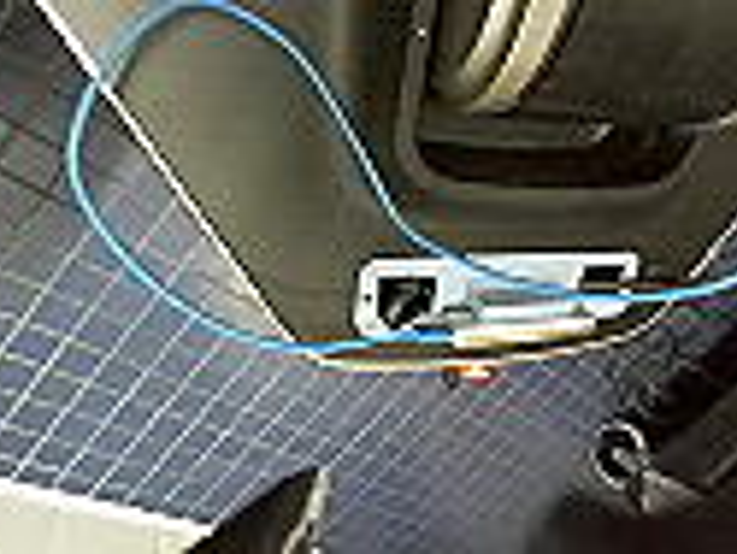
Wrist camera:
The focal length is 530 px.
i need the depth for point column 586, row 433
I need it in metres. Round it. 1.09
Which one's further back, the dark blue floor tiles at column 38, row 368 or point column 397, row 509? point column 397, row 509
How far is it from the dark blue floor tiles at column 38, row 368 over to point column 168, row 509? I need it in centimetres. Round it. 33
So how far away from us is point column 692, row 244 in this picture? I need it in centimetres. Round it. 41
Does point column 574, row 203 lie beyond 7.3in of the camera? Yes
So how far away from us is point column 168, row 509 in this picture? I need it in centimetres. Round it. 83
